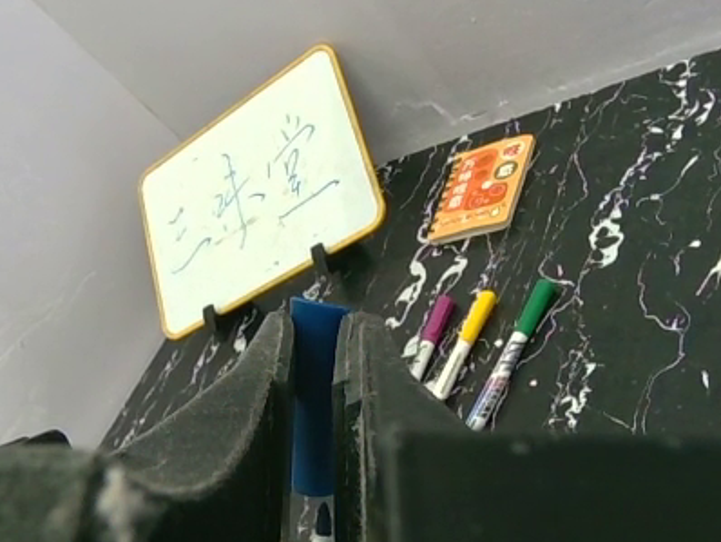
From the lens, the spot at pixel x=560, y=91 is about 62.5 centimetres away.
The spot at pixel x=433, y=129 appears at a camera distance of 72.6 centimetres.
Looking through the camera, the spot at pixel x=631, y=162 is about 50.3 centimetres away.
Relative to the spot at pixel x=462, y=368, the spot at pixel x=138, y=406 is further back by 30.4 centimetres.
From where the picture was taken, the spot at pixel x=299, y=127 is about 70.8 centimetres away.
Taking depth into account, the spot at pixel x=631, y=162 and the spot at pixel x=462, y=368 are 19.0 centimetres apart.
